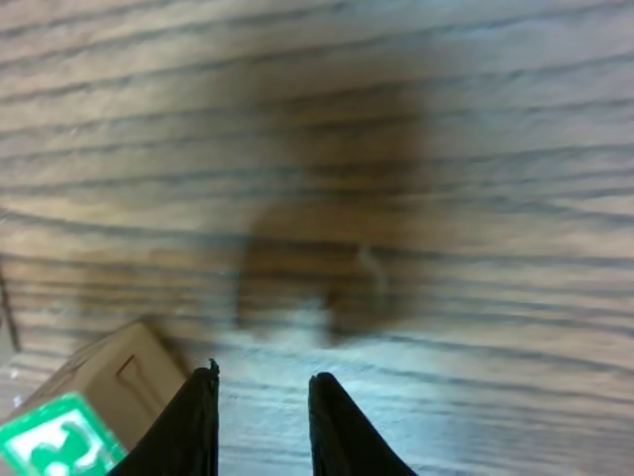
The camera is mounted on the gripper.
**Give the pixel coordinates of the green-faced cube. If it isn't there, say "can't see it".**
<82, 422>

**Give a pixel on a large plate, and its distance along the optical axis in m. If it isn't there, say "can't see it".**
can't see it

